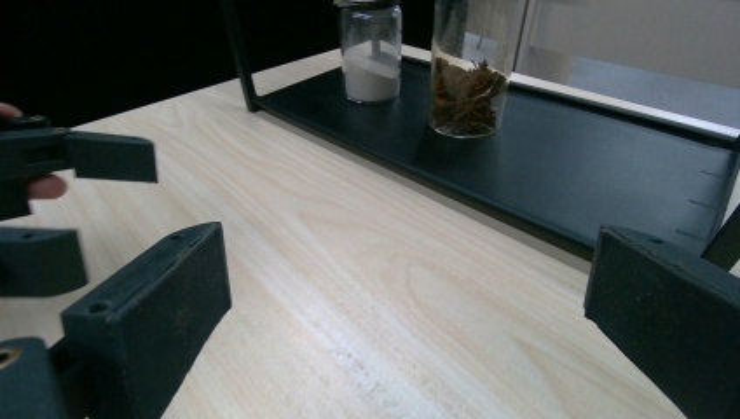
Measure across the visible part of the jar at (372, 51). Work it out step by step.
Physical size ≈ 5.5 cm
Opposite edges: (342, 51), (400, 51)
Size in pixels = 400 - 342 = 58 px
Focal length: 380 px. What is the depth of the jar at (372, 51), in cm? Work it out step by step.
Distance = focal length * physical size / size in pixels = 380 * 5.5 / 58 = 36.0 cm
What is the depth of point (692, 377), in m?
0.067
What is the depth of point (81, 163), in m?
0.193
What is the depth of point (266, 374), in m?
0.175
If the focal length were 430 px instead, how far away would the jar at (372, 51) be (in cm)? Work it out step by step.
Distance = focal length * physical size / size in pixels = 430 * 5.5 / 58 = 40.8 cm
